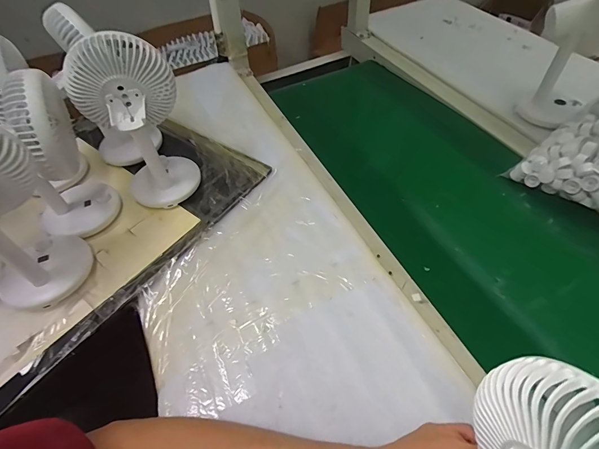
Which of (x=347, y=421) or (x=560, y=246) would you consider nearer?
(x=347, y=421)

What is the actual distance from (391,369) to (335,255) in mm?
163

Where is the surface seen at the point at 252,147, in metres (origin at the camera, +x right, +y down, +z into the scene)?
(-0.088, -0.145, 0.641)

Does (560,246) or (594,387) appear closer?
(594,387)

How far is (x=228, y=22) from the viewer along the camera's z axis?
2.492 feet

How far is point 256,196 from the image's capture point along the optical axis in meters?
0.561

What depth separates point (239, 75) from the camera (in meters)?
0.842

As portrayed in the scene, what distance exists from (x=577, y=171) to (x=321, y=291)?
0.404m

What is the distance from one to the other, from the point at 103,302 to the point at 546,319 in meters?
0.557

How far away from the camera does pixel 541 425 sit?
193 millimetres

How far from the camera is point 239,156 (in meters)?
0.624

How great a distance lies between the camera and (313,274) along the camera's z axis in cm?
46.1

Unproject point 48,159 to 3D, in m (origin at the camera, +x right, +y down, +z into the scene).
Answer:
(-0.292, -0.076, 0.395)

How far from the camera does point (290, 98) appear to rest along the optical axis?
2.581 feet

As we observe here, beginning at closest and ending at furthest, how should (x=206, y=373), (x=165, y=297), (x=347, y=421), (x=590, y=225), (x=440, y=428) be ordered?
(x=440, y=428), (x=347, y=421), (x=206, y=373), (x=165, y=297), (x=590, y=225)

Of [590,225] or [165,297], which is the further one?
[590,225]

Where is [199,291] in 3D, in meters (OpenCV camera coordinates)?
(-0.134, 0.090, 0.456)

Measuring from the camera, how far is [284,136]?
66.7 cm

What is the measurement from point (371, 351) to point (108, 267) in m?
0.376

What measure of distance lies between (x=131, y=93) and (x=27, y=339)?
33.3 cm

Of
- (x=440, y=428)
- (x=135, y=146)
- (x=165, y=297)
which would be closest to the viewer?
(x=440, y=428)

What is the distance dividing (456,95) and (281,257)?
0.557m

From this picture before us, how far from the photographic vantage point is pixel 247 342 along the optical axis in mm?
412
